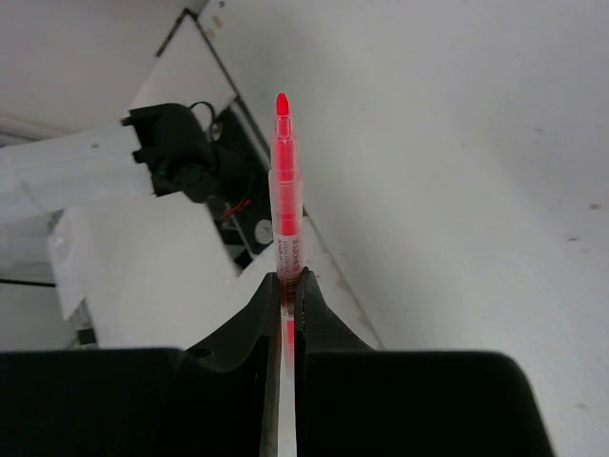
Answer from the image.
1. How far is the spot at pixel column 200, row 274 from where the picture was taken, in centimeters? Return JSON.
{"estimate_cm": 52.4}
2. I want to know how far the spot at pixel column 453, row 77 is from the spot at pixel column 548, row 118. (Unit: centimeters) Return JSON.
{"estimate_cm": 8.8}
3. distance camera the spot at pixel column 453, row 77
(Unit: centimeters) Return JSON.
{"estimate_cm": 33.3}
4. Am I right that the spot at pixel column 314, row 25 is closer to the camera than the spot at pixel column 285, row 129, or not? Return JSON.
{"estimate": false}
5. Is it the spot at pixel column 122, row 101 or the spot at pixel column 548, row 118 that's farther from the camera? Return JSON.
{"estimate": "spot at pixel column 122, row 101"}
